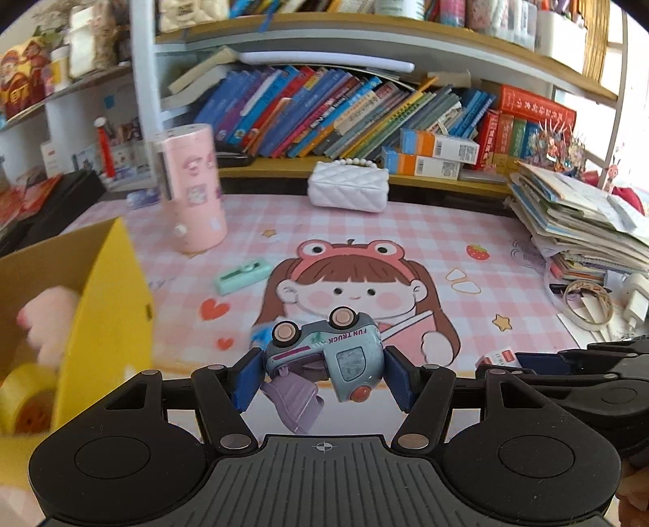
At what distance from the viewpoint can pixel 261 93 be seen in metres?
0.480

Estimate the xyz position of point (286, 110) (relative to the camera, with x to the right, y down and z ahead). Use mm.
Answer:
(-74, -317, 503)

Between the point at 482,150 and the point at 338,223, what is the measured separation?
34.4cm

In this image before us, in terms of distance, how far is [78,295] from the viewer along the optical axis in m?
0.247

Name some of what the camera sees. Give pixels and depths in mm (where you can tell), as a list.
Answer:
- yellow tape roll (24, 395)
- pink cylinder (193, 195): 333 mm
- mint green stapler (242, 276): 326 mm
- pink plush (49, 320)
- blue-grey toy truck (333, 357): 123 mm
- white quilted purse (348, 191): 438 mm

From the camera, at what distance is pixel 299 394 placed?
0.383ft

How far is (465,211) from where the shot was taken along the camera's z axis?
50.2cm

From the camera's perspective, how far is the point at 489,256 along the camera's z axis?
394 millimetres

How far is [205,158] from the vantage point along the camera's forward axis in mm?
322

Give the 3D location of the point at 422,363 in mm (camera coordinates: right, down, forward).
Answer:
(88, 76, 259)

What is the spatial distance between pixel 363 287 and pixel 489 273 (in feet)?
0.585

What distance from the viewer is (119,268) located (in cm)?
21.4

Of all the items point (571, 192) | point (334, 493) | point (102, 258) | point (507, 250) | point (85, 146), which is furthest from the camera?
point (85, 146)

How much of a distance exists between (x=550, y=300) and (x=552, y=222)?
0.345 ft

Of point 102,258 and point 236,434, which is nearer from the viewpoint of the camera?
point 236,434

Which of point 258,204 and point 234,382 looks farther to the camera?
point 258,204

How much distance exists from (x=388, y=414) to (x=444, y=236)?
0.298 m

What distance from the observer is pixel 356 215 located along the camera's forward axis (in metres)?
0.464
